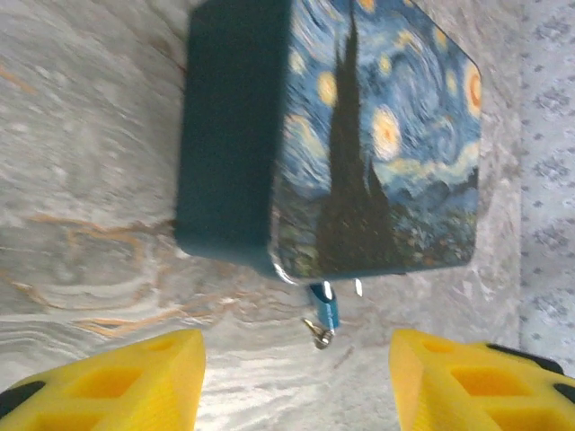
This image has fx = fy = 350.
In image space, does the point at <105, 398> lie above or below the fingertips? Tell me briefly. In the picture, the point at <105, 398> is below the fingertips.
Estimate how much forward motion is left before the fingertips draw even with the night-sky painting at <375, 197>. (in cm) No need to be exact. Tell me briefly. Around 7cm forward.
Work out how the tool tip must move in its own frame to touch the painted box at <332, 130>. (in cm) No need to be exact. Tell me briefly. Shift 1cm right, 4cm up and 6cm forward.
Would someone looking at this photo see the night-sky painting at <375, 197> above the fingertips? Yes.
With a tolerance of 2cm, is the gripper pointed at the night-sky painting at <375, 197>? no
